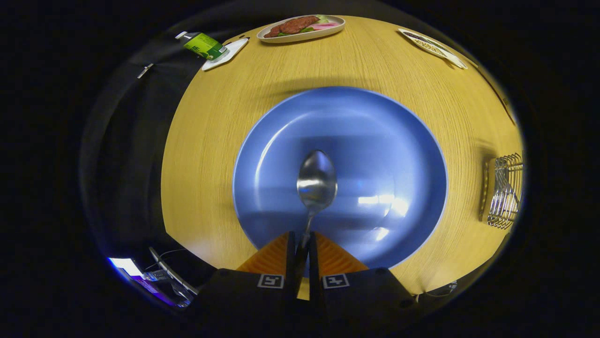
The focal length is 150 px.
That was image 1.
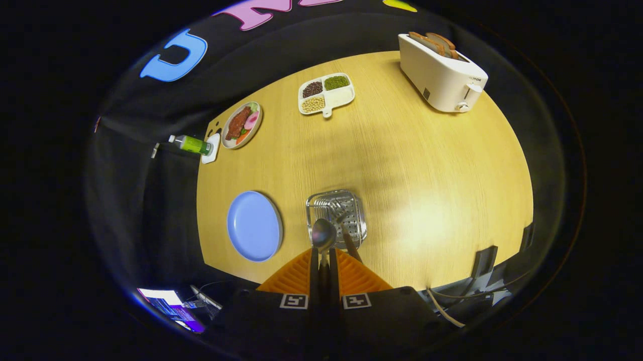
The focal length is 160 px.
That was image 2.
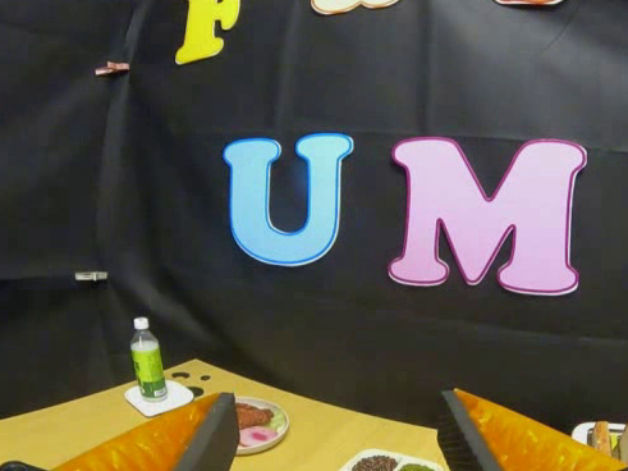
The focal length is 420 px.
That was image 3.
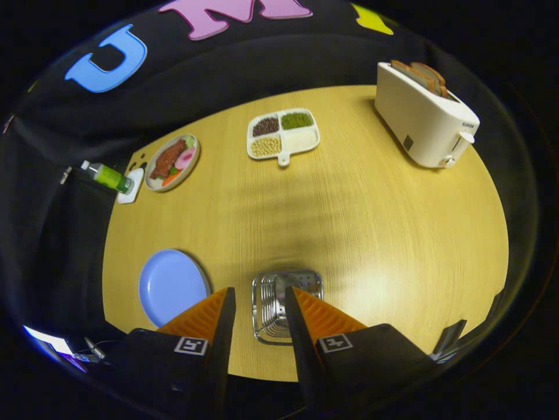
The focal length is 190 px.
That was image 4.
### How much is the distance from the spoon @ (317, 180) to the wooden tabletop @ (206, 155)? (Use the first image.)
7.6in

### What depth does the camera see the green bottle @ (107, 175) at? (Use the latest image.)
16.2in

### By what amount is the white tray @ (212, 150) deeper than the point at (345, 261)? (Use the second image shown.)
17.9in

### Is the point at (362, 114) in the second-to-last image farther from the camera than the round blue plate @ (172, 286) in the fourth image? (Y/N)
Y

